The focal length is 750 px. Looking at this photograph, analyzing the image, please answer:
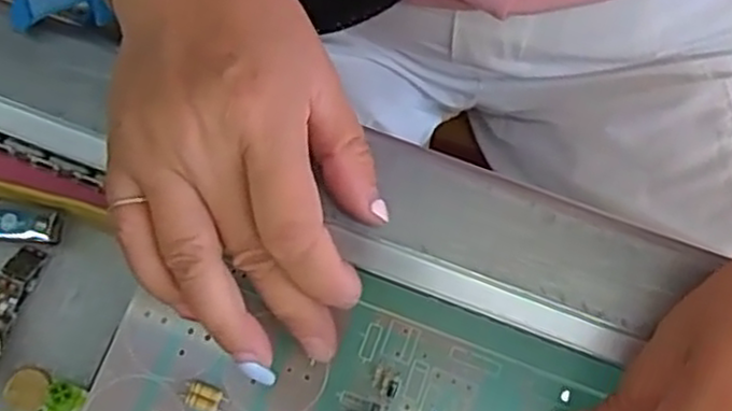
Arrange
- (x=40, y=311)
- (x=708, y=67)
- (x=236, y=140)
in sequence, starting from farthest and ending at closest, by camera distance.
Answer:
1. (x=708, y=67)
2. (x=40, y=311)
3. (x=236, y=140)

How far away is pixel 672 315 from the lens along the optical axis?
239 mm

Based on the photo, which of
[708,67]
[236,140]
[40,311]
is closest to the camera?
[236,140]

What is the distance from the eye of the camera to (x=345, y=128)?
0.25 metres

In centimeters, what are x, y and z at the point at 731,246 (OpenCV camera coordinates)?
(20.3, 2.2, 42.5)

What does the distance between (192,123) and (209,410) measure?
0.10m

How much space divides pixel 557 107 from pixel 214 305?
28.6 centimetres

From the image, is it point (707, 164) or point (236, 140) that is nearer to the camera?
point (236, 140)

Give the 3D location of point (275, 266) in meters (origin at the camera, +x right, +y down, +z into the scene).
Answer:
(-0.028, 0.018, 0.235)

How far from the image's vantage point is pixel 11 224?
1.110ft

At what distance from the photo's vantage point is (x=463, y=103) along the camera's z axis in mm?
479

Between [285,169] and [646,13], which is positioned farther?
[646,13]

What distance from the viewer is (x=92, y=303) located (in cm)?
34.5

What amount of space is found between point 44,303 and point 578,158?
0.30 metres

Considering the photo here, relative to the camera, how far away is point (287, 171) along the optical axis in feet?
0.72

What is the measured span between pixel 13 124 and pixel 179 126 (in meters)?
0.09

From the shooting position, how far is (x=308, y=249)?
221 mm

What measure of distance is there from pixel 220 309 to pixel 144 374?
0.05 meters

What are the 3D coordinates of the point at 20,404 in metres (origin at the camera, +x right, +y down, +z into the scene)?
(-0.150, 0.085, 0.335)

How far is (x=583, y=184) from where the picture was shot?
0.46m

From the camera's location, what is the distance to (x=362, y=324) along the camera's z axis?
0.869 ft

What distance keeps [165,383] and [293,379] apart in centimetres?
4.3
